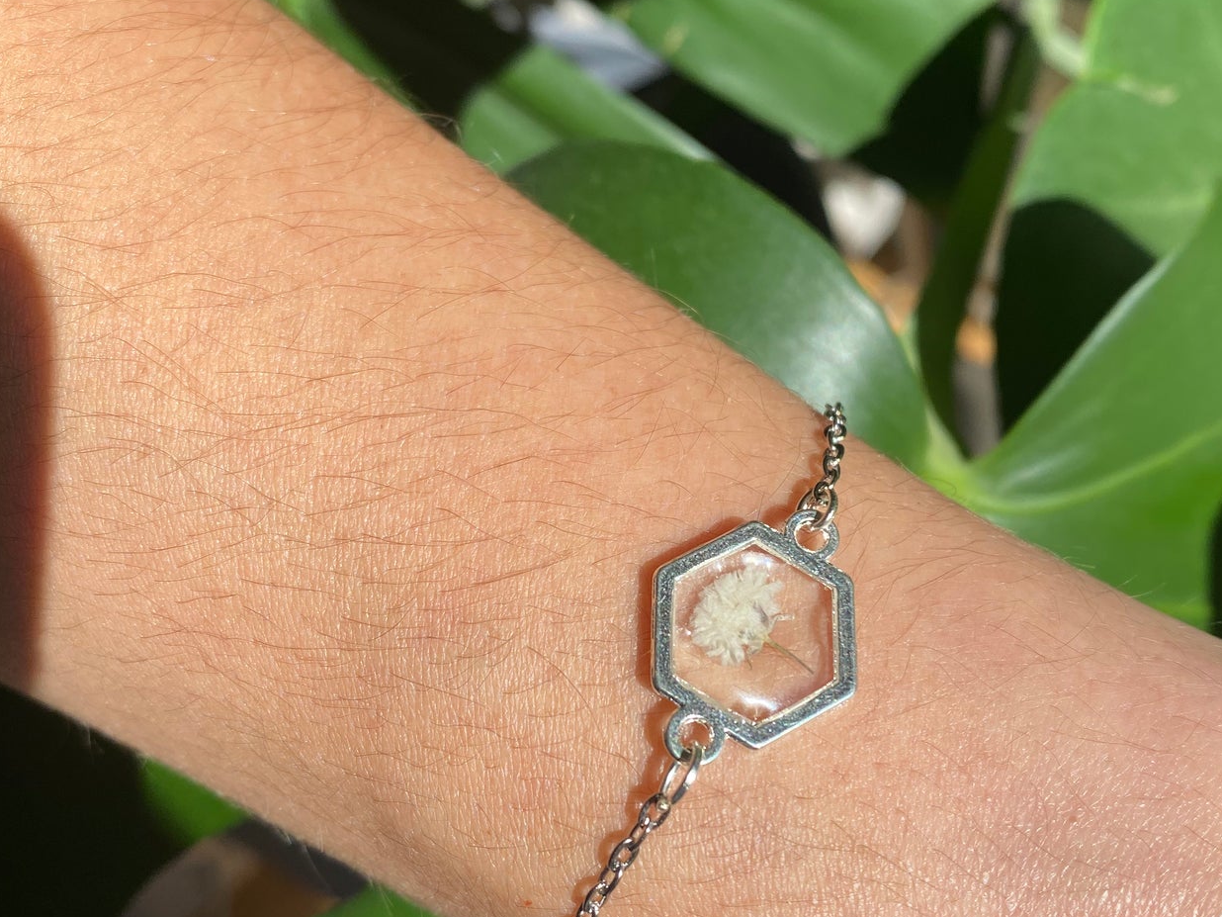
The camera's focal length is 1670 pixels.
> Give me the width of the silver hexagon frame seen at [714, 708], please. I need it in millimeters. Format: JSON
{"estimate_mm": 18}
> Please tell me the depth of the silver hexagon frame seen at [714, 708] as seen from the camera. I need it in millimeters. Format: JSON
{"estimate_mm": 133}
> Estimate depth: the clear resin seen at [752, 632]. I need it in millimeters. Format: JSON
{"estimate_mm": 133}
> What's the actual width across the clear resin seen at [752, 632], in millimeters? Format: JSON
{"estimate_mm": 14}
